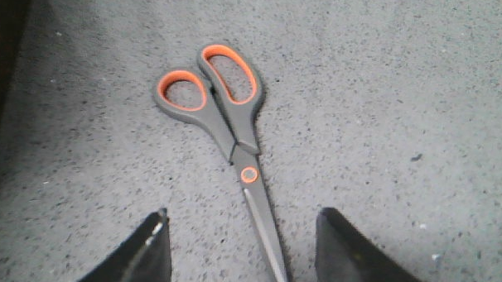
so is the scissors left of the tool tip or what Answer: yes
Approach-axis distance from fingertips to the scissors, please. Use millimetres. A rough figure will do. Leave out the unit. Answer: 179
